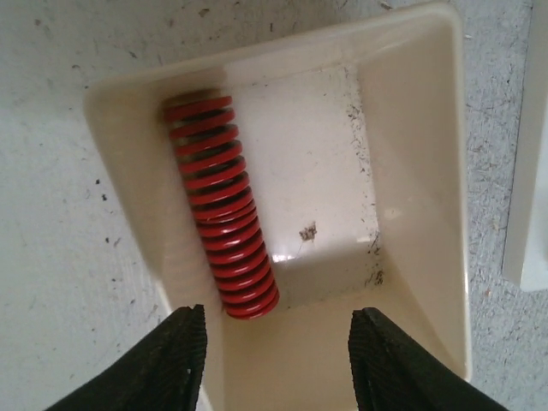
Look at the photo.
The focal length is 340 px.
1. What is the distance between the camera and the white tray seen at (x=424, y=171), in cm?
About 12.6 cm.
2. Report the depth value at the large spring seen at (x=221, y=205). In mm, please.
About 147 mm.
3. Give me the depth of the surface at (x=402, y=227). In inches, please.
About 6.3 in.
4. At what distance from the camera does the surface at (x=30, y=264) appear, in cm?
About 18.1 cm.
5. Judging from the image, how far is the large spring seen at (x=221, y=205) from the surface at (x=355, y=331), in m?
About 0.080 m.
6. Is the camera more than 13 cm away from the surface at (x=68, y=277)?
Yes.
